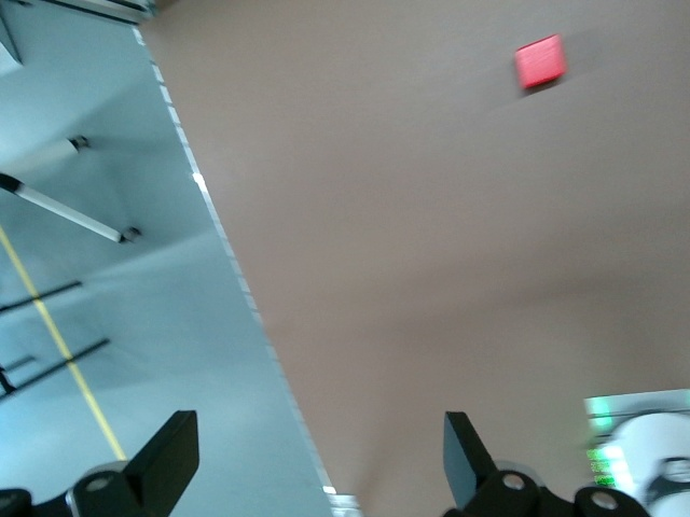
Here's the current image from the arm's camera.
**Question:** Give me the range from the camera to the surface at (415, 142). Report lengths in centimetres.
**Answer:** It's 65.9cm away.

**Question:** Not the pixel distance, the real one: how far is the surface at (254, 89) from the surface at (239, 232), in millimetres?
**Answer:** That's roughly 266mm.

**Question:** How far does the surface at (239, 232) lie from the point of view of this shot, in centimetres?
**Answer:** 82.5cm from the camera.

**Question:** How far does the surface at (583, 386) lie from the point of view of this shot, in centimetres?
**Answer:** The surface at (583, 386) sits about 68.5cm away.

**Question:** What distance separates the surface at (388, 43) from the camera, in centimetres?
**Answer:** Estimated at 62.8cm.

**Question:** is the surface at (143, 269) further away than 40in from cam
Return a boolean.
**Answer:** true

